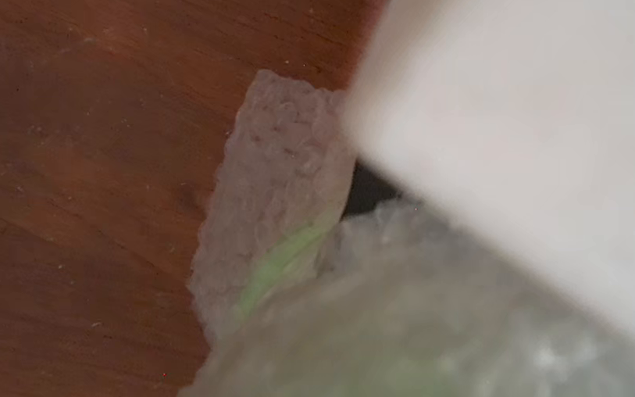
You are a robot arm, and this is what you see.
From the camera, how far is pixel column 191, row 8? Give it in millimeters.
184

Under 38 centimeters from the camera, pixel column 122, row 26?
yes

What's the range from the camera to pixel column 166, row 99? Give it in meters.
0.187

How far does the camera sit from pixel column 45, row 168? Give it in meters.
0.185

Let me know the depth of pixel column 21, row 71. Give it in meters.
0.181

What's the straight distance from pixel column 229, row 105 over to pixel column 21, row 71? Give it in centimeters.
6.4

